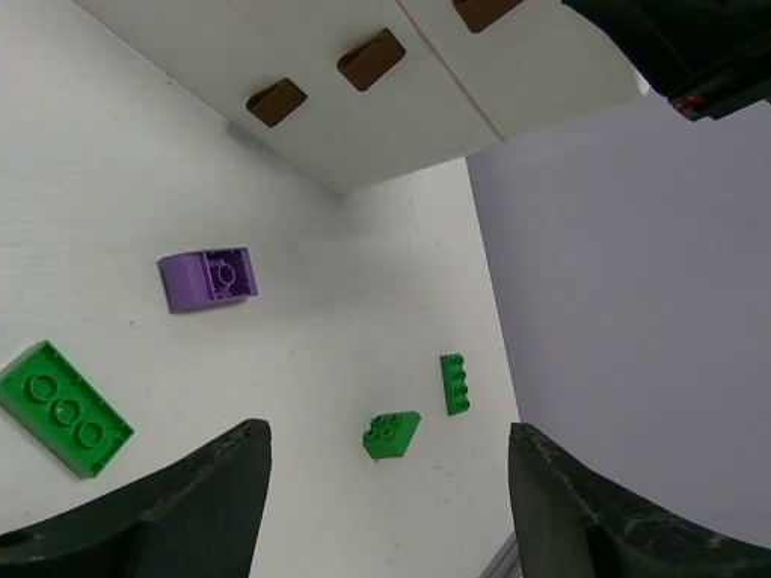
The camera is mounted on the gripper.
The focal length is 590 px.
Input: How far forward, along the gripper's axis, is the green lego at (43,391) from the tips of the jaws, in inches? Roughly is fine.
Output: 3 in ahead.
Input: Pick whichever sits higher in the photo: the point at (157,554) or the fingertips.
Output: The fingertips are higher in the photo.
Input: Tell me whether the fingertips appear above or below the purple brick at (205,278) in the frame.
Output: In the frame, the fingertips are below the purple brick at (205,278).
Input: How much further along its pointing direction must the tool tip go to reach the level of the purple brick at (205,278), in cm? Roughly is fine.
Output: Something like 18 cm.
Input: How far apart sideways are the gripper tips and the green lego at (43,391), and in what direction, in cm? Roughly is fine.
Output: Looks like 17 cm to the left.
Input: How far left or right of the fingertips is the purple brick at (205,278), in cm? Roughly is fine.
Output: 12 cm to the left.
